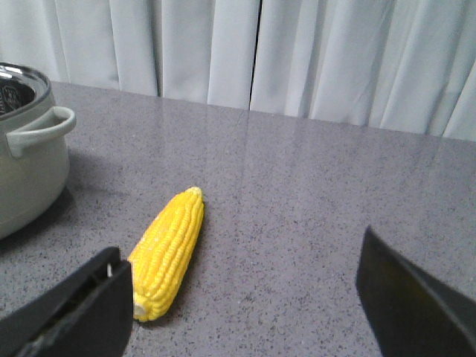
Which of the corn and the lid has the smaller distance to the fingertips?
corn
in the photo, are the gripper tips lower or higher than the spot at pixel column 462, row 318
higher
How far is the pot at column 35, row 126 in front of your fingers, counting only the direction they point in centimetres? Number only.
23.7
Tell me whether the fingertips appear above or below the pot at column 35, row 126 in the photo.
below
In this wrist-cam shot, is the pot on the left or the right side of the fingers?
left
